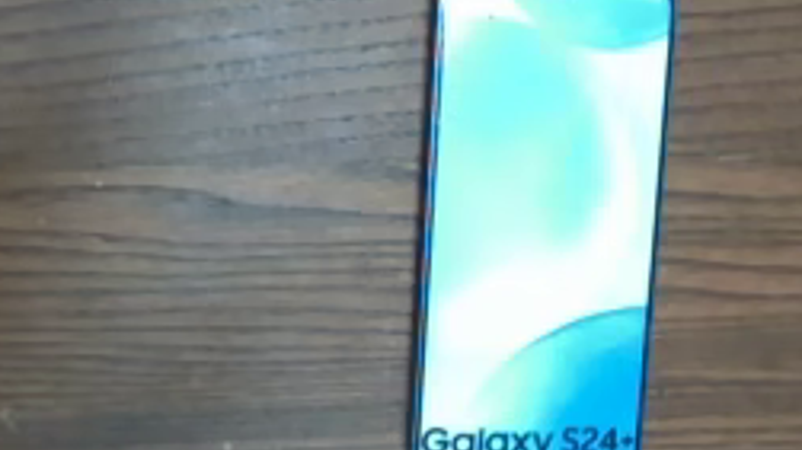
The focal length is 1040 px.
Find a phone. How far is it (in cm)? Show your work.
Location: (554, 33)
Edges: (427, 219), (657, 236)
Span in the image = √((657 − 427)² + (236 − 219)²) = 231 px
True span ≈ 7.4 cm
Distance from the camera = focal length × true span / span in the image = 1040 × 7.4 / 231 = 33.3 cm
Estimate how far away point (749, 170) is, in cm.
33.8
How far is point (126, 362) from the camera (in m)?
0.307
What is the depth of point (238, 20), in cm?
30.1
